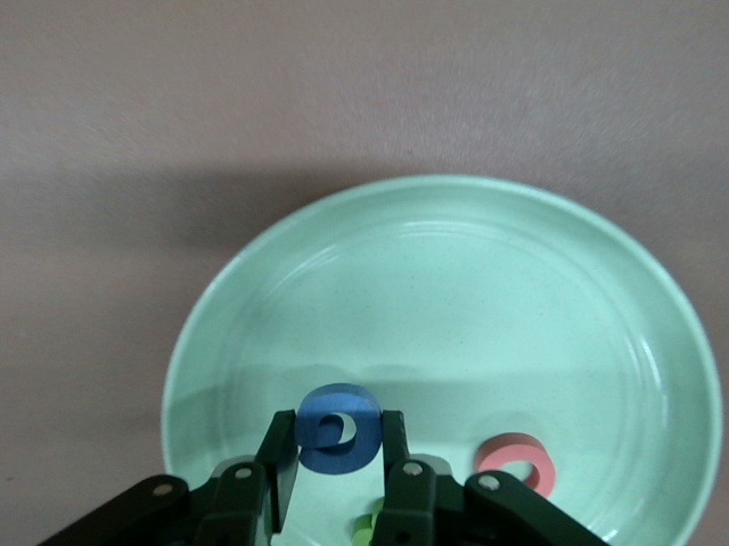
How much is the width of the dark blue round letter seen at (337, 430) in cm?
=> The width of the dark blue round letter seen at (337, 430) is 2.9cm.
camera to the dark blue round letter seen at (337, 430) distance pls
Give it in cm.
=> The distance between the lens and the dark blue round letter seen at (337, 430) is 14.9cm.
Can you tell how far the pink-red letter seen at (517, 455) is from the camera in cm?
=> From the look of it, the pink-red letter seen at (517, 455) is 17.6cm from the camera.
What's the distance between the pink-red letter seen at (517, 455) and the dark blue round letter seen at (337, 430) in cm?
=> distance from the pink-red letter seen at (517, 455) to the dark blue round letter seen at (337, 430) is roughly 7.8cm
